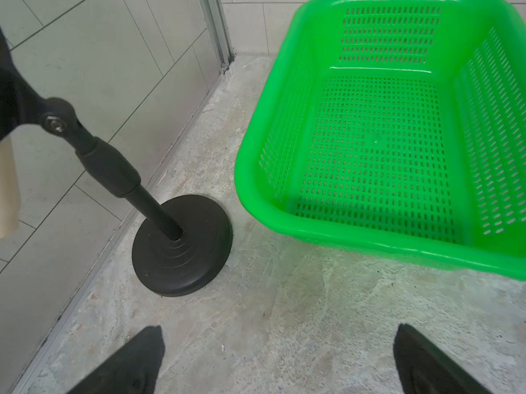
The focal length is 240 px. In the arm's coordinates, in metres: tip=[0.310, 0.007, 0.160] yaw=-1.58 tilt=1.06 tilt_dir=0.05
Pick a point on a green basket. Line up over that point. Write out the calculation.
Green basket: pixel (432, 254)
Where the gripper would land: (296, 352)
Error right in the image ≈ 0.091 m
Error up in the image ≈ 0.045 m
Image right, in the arm's axes = (cos(yaw), sin(yaw)) = (cos(-1.58), sin(-1.58)) = (-0.009, -1.000)
Image up, in the arm's axes = (-sin(yaw), cos(yaw)) = (1.000, -0.009)
Move = error right × image right + error up × image up = 0.091 × (-0.009, -1.000) + 0.045 × (1.000, -0.009) = (0.044, -0.091) m
New position = tip + move = (0.310, 0.007) + (0.044, -0.091) = (0.354, -0.084) m
Length of the move = √(0.044² + (-0.091)²) = 0.101 m
Lined up already (within 0.02 m)? 0.101 ≥ 0.02, so no
